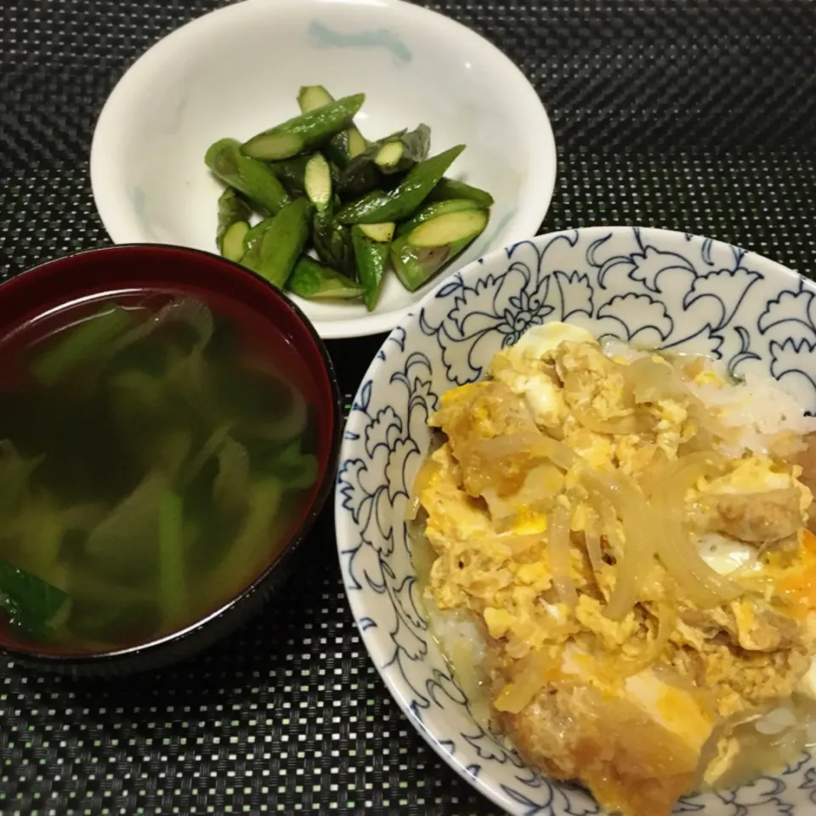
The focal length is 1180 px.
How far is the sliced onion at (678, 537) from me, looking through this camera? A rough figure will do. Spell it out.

thirty-two centimetres

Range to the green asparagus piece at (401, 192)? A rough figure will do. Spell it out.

forty-two centimetres

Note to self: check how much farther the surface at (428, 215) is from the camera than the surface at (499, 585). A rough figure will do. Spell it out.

eleven centimetres

